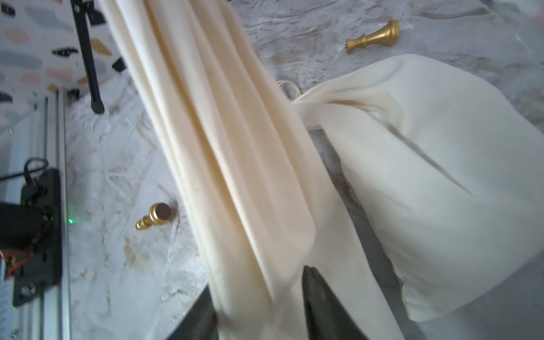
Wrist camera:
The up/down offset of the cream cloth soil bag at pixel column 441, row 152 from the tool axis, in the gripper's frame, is 34 mm up.
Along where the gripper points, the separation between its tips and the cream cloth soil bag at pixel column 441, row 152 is 72 mm.
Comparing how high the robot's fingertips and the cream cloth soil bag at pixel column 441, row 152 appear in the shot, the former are lower.
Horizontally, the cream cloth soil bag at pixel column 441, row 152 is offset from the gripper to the right.
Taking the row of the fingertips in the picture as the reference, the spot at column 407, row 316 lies below it.
